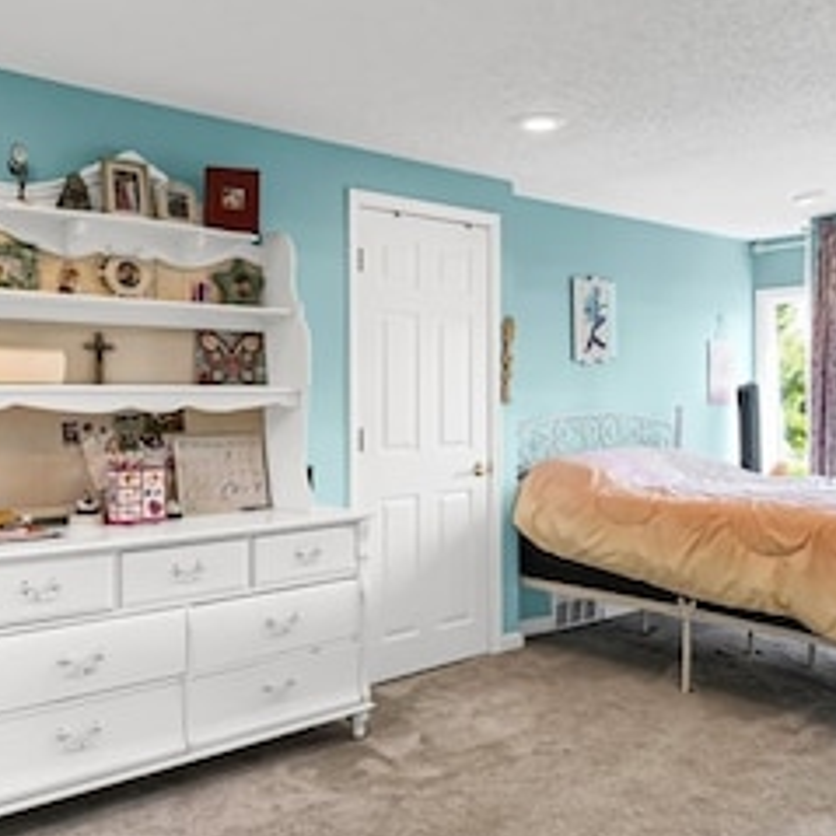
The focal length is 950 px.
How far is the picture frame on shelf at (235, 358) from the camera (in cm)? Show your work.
Edges: (193, 358), (267, 358)
Actual size ≈ 28.4 cm
Size in pixels = 267 - 193 = 74 px
Depth = focal length * actual size / size in pixels = 950 * 28.4 / 74 = 364.6 cm
